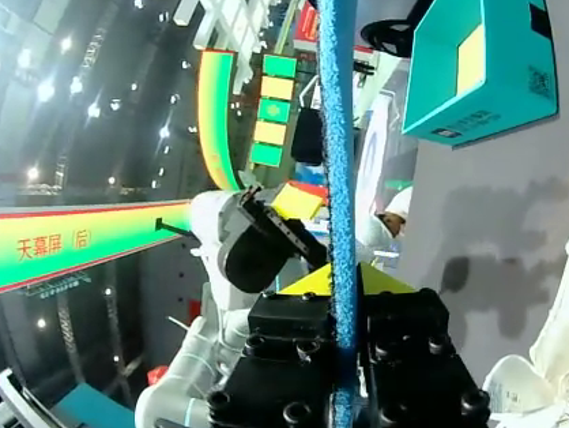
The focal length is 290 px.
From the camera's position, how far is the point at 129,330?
6.767 meters

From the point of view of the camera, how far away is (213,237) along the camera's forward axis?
425mm

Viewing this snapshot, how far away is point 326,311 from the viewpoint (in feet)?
0.281

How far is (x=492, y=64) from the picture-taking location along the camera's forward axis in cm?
24.9

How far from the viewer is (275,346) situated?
0.079m

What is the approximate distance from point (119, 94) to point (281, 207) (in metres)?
6.330

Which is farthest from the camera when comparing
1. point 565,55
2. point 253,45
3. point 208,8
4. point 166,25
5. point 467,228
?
point 253,45

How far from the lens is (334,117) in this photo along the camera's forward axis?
0.067 metres

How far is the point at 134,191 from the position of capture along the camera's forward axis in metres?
6.365

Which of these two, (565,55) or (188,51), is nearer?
(565,55)

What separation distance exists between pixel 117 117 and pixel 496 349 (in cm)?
665.7

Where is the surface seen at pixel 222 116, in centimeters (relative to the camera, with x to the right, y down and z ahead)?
(-168.4, -243.7, 711.9)

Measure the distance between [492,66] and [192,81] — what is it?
25.523ft

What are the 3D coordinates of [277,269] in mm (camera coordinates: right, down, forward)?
(-10, 65, 336)

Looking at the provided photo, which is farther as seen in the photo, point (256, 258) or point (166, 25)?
point (166, 25)

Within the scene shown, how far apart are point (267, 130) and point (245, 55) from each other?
2.220 metres

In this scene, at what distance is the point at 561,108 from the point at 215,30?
824.6 cm

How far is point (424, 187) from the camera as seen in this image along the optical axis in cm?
77.8

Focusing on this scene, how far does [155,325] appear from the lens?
737.0 centimetres

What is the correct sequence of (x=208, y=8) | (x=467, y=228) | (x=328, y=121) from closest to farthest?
(x=328, y=121), (x=467, y=228), (x=208, y=8)

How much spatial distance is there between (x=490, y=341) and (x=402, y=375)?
0.444 m

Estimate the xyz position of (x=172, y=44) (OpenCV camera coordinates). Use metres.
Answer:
(-2.905, -3.770, 5.671)

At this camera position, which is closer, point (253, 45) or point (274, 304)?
point (274, 304)
